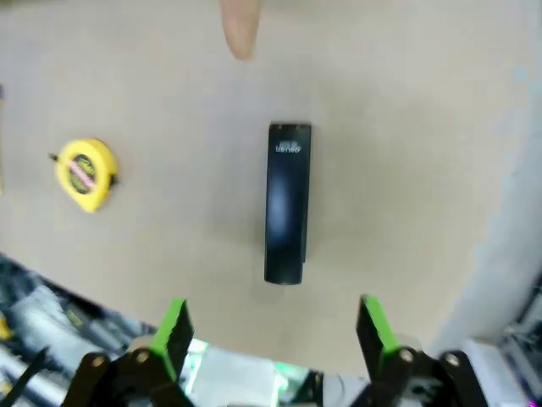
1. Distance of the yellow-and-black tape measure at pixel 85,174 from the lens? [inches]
9.6 inches from the camera.
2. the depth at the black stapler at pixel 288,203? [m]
The camera is 0.208 metres from the black stapler at pixel 288,203.
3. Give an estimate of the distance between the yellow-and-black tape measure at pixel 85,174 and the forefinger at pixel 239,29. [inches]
7.2 inches or so.
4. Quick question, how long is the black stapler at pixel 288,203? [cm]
Estimated 11.3 centimetres.
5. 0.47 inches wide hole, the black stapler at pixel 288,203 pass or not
No
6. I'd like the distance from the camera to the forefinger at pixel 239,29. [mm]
Around 211 millimetres.
